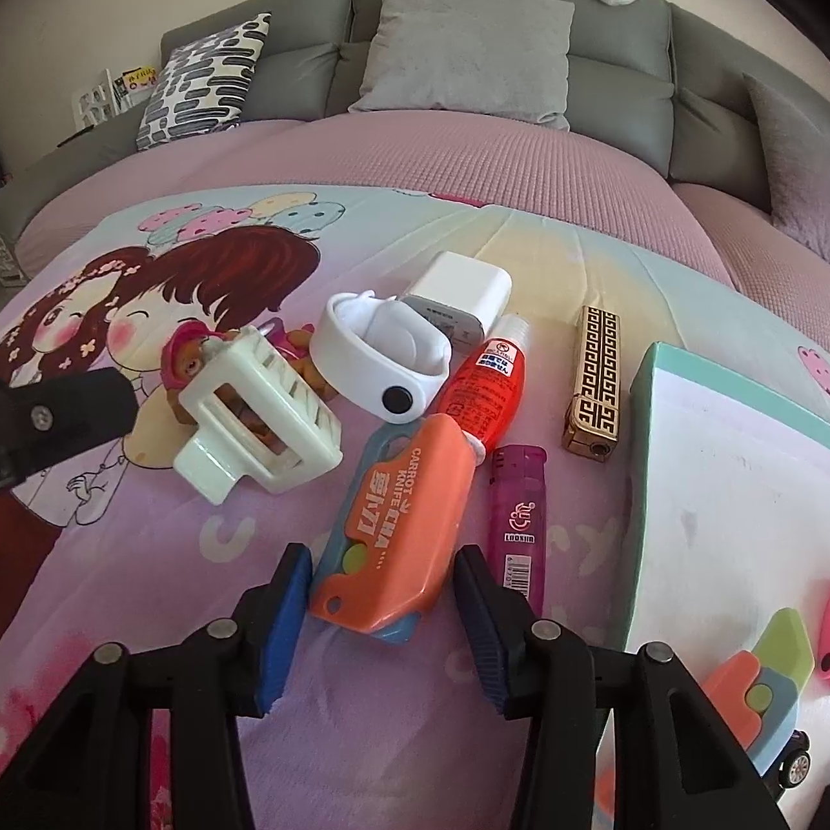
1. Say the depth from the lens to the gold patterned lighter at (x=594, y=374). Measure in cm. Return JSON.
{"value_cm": 14.4}
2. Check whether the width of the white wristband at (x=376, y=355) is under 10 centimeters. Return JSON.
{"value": true}
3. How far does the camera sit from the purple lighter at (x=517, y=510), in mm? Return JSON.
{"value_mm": 124}
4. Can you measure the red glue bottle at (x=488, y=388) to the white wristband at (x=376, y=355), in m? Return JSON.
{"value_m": 0.046}
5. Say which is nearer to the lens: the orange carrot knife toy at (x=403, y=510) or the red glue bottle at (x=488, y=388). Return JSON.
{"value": "orange carrot knife toy"}
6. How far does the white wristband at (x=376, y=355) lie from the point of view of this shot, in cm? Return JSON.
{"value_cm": 12.1}
